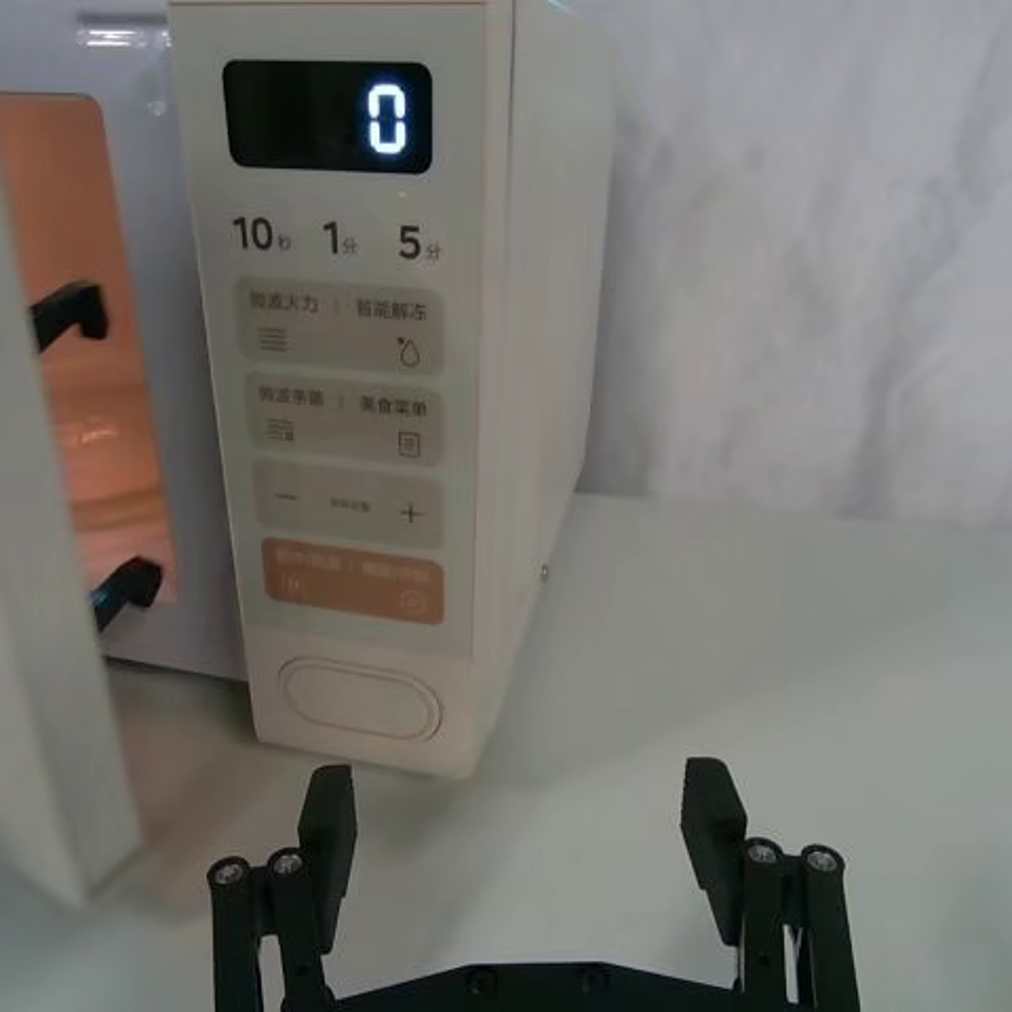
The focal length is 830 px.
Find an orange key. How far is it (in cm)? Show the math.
Location: (353, 578)
Endpoints: (265, 567), (446, 595)
Size in the image = √((446 − 265)² + (595 − 567)²) = 183 px
Physical size ≈ 5.8 cm
Depth = focal length × physical size ÷ size in the image = 830 × 5.8 ÷ 183 = 26.3 cm
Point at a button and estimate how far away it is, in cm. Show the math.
Location: (359, 698)
Endpoints: (281, 684), (441, 714)
Size in the image = √((441 − 281)² + (714 − 684)²) = 163 px
Physical size ≈ 5.5 cm
Depth = focal length × physical size ÷ size in the image = 830 × 5.5 ÷ 163 = 28.0 cm
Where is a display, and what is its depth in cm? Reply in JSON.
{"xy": [327, 112], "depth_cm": 19.6}
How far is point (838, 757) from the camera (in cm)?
31.7
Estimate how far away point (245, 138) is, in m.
0.203
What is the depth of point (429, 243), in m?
0.205
